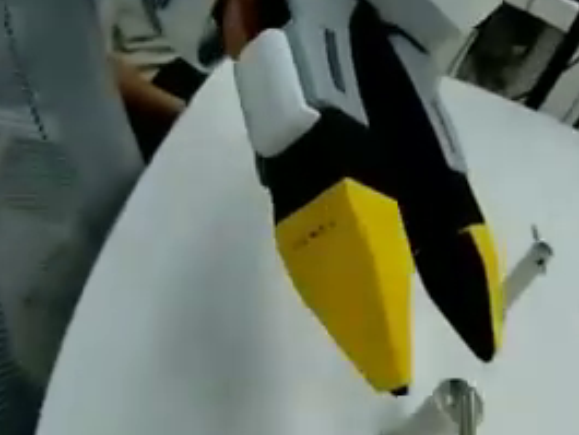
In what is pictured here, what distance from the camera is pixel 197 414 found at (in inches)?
7.70

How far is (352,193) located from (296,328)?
0.467 feet

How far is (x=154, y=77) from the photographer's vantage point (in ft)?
2.302

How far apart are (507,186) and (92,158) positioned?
1.084 ft

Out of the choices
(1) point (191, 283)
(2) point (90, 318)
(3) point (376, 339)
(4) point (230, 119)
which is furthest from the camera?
(4) point (230, 119)

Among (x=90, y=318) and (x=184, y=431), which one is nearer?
(x=184, y=431)

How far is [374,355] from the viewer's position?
0.107 meters

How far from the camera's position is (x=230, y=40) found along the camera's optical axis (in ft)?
0.616

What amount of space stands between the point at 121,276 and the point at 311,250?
0.535 ft

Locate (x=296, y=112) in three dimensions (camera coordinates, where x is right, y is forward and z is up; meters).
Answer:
(0.001, 0.116, 0.026)

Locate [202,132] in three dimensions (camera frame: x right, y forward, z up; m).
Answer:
(-0.068, 0.341, 0.063)

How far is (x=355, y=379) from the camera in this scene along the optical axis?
0.220m

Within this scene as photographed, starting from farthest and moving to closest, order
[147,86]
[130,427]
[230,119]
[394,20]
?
[147,86], [230,119], [130,427], [394,20]

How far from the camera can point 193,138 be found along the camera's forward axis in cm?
33.4

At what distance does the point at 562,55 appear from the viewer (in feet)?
2.371

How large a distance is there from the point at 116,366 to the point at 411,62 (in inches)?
7.30

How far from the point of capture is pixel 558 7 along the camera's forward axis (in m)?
1.581

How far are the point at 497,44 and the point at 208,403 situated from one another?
8.442ft

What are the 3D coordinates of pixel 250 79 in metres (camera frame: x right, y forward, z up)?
(-0.013, 0.127, 0.038)

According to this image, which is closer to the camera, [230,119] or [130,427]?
[130,427]

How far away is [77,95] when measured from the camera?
0.809ft

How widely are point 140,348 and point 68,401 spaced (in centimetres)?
4.6
